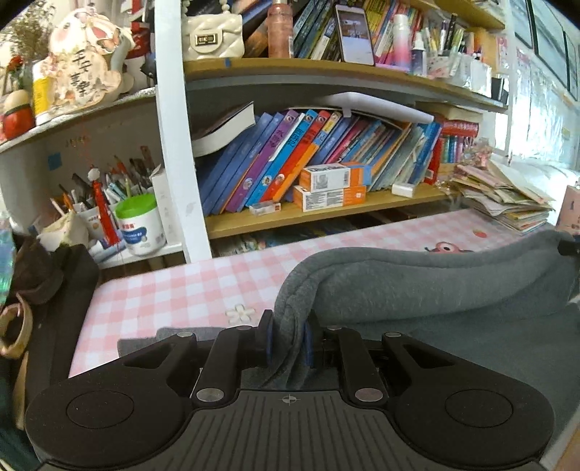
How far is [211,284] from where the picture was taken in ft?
1.31

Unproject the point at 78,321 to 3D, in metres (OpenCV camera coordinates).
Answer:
(-0.316, 0.105, 0.302)

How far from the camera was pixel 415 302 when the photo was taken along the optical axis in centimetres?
16.3

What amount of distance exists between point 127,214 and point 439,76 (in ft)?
2.40

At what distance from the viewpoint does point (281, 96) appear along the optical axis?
0.58 metres

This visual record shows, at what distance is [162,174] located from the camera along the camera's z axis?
0.43 meters

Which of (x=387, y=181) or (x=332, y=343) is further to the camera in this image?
(x=387, y=181)

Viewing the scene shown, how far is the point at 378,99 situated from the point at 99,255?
618 mm

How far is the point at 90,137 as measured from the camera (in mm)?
503

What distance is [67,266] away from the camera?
13.29 inches

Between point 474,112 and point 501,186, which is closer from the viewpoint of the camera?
point 501,186

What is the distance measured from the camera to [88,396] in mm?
48

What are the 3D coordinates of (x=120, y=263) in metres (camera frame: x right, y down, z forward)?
(-0.344, 0.026, 0.469)

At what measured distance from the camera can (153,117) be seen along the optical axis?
0.54m

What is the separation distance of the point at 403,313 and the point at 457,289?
5.1 centimetres

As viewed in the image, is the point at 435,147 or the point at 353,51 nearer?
the point at 353,51

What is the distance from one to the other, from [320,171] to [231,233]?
0.20 metres

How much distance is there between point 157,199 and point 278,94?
0.38 meters

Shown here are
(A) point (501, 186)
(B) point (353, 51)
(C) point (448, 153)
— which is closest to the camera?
(B) point (353, 51)

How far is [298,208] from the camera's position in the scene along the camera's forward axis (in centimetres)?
53.8

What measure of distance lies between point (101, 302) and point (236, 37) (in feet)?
1.55

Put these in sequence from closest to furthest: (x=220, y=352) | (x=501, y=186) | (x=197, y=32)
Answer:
(x=220, y=352), (x=197, y=32), (x=501, y=186)

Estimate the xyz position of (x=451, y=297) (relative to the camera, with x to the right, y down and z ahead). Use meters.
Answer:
(0.114, 0.033, 0.166)
